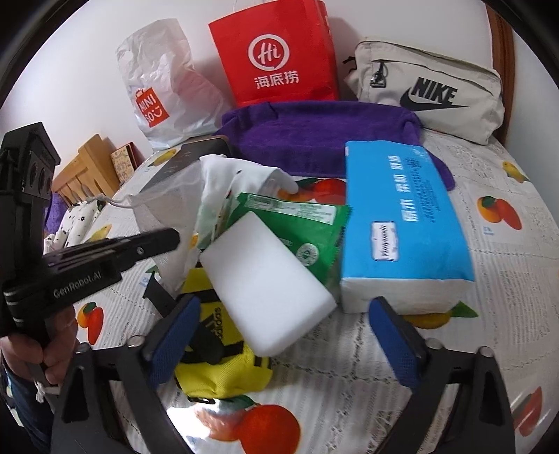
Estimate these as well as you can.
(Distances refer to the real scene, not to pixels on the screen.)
Operator: Work out how far the point at (361, 391) is from the point at (337, 221).
Robot: roughly 0.118 m
Operator: Is the point at (213, 293) more than 0.07 m from where the picture was taken? Reply YES or NO.
Robot: YES
Operator: Which is more close to camera, the point at (461, 166) or the point at (416, 219)?
Robot: the point at (416, 219)
